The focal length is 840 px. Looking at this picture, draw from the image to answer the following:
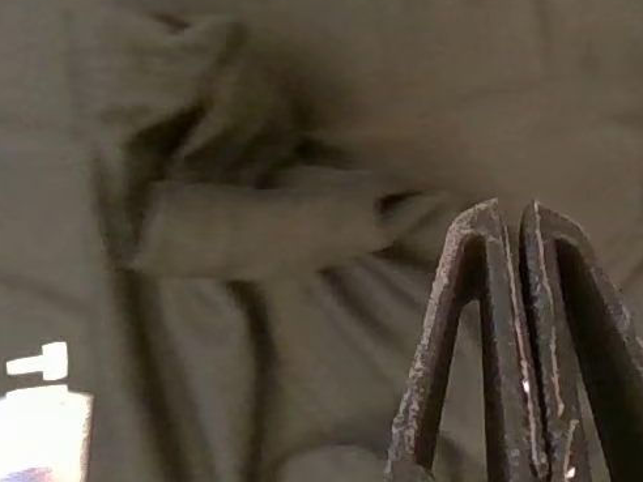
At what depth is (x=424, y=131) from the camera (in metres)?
0.26

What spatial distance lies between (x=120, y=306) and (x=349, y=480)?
0.298 ft

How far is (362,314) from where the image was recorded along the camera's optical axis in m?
0.25

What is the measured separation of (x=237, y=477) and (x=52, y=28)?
16.7 centimetres

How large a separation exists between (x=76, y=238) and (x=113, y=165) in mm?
61

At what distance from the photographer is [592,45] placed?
24.5 centimetres

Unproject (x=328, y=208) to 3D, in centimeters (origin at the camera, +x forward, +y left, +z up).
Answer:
(22.2, -0.2, 0.9)

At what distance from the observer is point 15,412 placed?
0.29 metres

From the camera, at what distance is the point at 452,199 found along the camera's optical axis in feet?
0.83

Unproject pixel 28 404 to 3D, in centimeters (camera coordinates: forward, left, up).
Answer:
(29.1, 9.5, -5.4)

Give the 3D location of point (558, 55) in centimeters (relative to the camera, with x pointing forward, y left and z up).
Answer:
(24.8, -7.2, 5.6)

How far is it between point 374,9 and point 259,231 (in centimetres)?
9.3

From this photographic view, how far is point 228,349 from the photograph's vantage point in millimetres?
266

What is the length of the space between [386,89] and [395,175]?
0.03 m

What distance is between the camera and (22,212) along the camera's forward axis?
0.30 meters

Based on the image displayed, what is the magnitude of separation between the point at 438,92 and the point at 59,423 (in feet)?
0.53

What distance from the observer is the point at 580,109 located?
0.802 ft

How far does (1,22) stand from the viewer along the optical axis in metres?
0.31
